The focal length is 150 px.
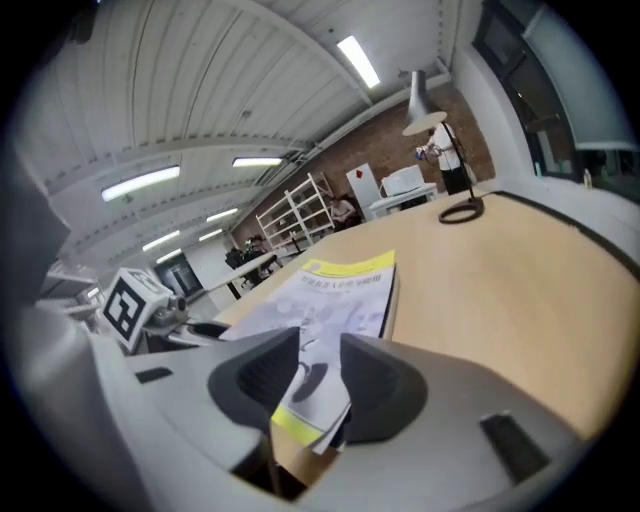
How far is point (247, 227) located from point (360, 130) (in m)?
5.162

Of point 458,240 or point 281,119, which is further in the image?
point 281,119

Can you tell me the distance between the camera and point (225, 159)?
2.504 meters

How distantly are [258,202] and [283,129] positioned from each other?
11.258 ft

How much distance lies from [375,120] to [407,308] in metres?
4.038

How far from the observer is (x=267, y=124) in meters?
2.124

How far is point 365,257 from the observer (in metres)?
0.437

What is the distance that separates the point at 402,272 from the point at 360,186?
314.4 centimetres

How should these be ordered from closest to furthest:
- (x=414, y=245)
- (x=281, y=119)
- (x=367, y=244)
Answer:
(x=414, y=245)
(x=367, y=244)
(x=281, y=119)

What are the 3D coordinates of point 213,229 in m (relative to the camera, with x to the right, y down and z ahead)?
(-4.331, -1.023, 5.408)

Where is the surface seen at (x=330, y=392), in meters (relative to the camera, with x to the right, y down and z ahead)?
(0.009, 0.106, 0.091)

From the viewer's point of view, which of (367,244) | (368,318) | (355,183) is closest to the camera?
(368,318)

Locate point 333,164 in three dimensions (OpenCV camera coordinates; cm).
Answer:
(38.5, -238.0, 362.4)

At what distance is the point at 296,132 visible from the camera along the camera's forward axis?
110.11 inches

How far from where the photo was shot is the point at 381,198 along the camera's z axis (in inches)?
112.61

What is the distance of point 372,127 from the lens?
2.691 metres

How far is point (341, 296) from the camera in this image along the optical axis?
210 mm

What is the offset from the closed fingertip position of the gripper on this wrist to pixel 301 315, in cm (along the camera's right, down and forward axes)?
(-1.8, 3.6, 10.3)

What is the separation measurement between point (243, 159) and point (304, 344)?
315.4cm

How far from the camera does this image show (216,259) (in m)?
5.702

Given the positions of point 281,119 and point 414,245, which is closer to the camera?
point 414,245

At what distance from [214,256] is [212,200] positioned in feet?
8.977

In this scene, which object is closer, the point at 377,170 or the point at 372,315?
the point at 372,315

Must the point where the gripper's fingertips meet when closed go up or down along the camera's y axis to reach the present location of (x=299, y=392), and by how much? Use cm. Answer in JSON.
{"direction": "down", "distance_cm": 6.3}

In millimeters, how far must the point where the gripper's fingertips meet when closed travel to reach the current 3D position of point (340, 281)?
150

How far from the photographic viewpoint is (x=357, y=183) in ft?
9.734

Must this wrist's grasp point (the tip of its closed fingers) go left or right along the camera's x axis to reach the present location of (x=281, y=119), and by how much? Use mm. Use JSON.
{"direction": "left", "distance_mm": 675}
